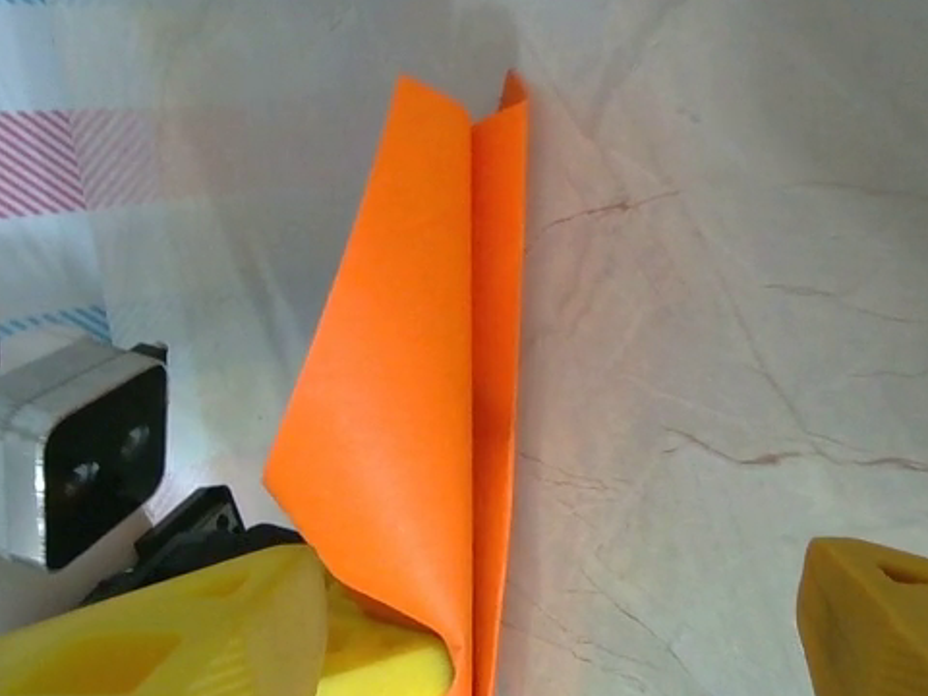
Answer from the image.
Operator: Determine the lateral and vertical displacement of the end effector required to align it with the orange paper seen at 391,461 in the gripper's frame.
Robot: Move 3.5 centimeters to the left and 3.0 centimeters down.
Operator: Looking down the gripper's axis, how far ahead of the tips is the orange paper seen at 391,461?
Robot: It's 6.1 centimeters.
